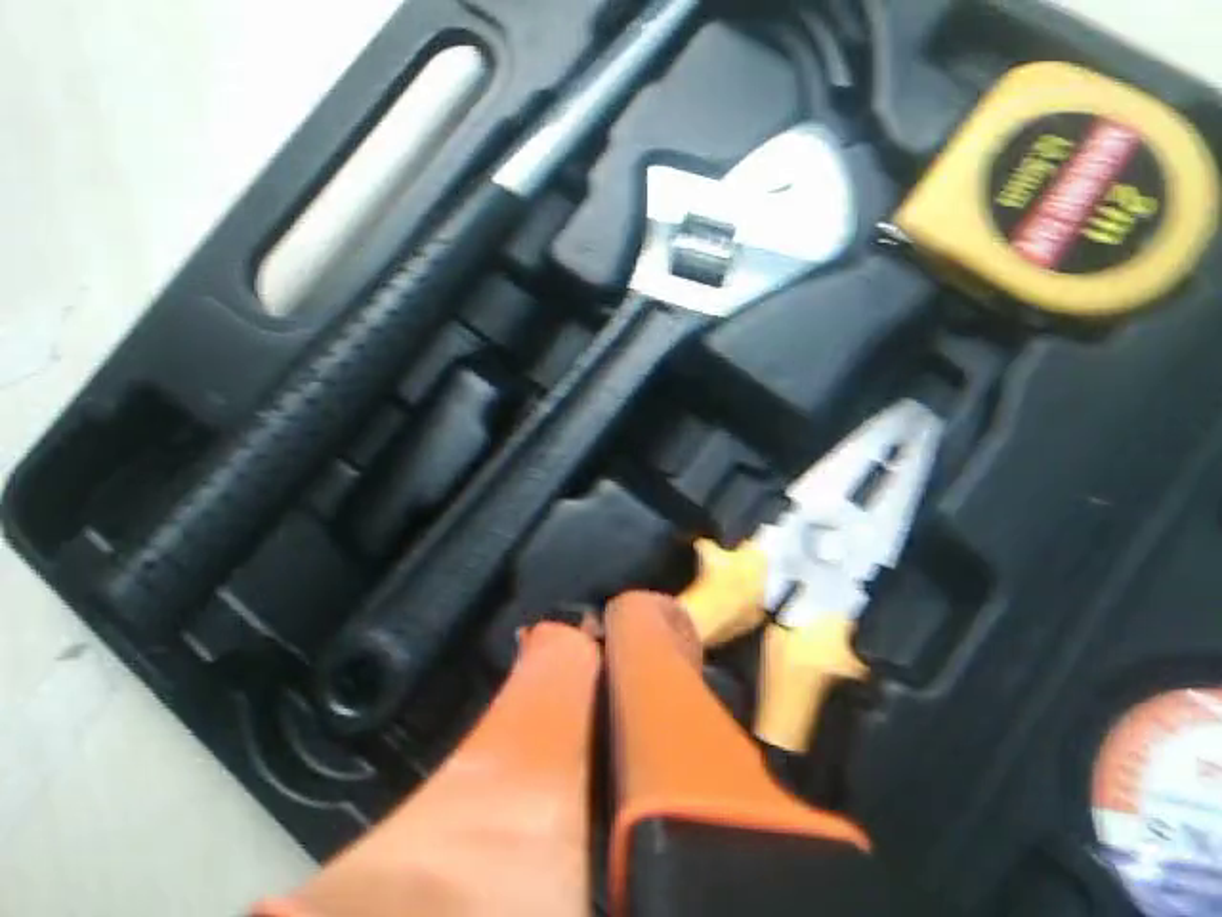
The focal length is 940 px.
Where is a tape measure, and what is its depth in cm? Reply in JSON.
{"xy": [1062, 180], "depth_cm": 22.1}
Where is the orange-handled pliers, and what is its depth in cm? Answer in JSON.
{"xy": [821, 553], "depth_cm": 21.8}
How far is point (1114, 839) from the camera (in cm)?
19.2
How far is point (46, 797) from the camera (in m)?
0.244
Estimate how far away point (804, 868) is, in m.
0.065
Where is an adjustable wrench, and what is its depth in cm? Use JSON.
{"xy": [573, 432], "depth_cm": 22.8}
